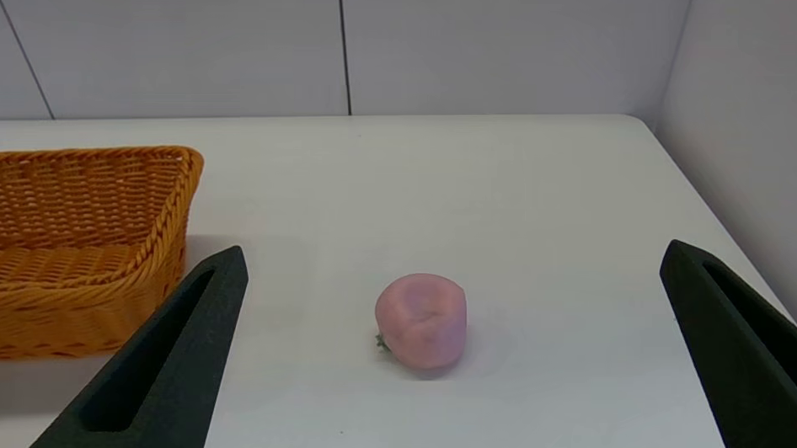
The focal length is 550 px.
Tell me if the peach at (x=421, y=320) is wider than 3 cm. Reply YES or NO.

YES

Say which is more distant from the camera: the peach at (x=421, y=320) or the basket at (x=24, y=247).

basket

